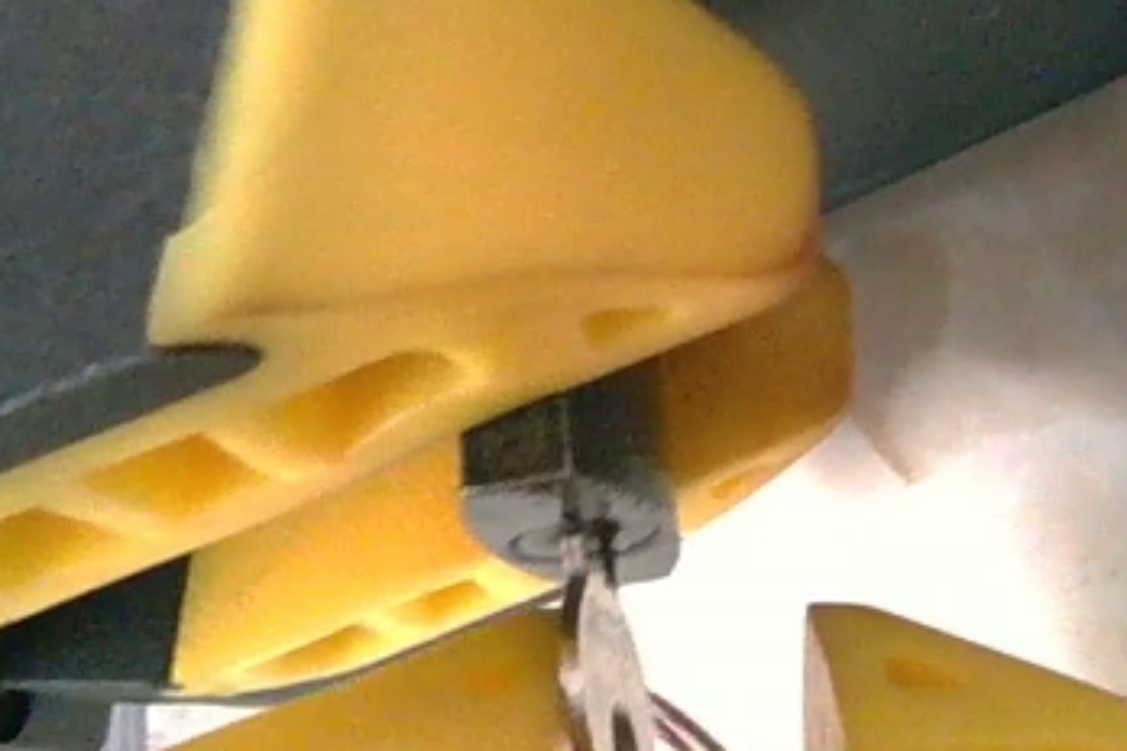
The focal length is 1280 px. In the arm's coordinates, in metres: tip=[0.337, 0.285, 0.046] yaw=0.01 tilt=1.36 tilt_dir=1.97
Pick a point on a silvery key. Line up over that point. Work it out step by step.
Silvery key: at (603, 678)
Spot straight below the gripper: (705, 669)
Gap right in the image ≈ 0.002 m
Gap up in the image ≈ -0.003 m
Image right, in the arm's axes = (cos(yaw), sin(yaw)) = (cos(0.01), sin(0.01)) = (1.000, 0.010)
Image up, in the arm's axes = (-sin(yaw), cos(yaw)) = (-0.010, 1.000)
Move = gap right × image right + gap up × image up = 0.002 × (1.000, 0.010) + (-0.003) × (-0.010, 1.000) = (0.002, -0.003) m
New position = tip + move = (0.337, 0.285) + (0.002, -0.003) = (0.339, 0.282) m
Length of the move = √(0.002² + (-0.003)²) = 0.004 m
Already lined up (within 0.02 m)? 0.004 < 0.02, so yes
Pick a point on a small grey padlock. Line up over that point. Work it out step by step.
Small grey padlock: at (571, 503)
Spot straight below the gripper: (705, 669)
Gap right in the image ≈ 0.002 m
Gap up in the image ≈ 0.009 m
Image right, in the arm's axes = (cos(yaw), sin(yaw)) = (cos(0.01), sin(0.01)) = (1.000, 0.010)
Image up, in the arm's axes = (-sin(yaw), cos(yaw)) = (-0.010, 1.000)
Move = gap right × image right + gap up × image up = 0.002 × (1.000, 0.010) + 0.009 × (-0.010, 1.000) = (0.002, 0.009) m
New position = tip + move = (0.337, 0.285) + (0.002, 0.009) = (0.339, 0.294) m
Length of the move = √(0.002² + 0.009²) = 0.009 m
Already lined up (within 0.02 m)? 0.009 < 0.02, so yes
